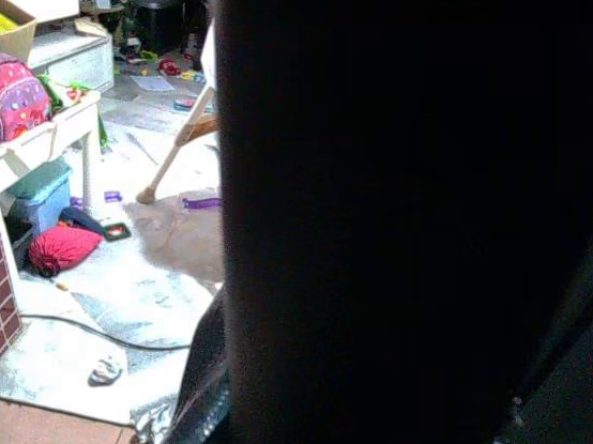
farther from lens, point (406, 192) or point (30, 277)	Point (30, 277).
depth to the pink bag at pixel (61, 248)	1.127 meters.
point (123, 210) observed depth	1.415 meters.
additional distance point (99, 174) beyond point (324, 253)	1.229 meters.
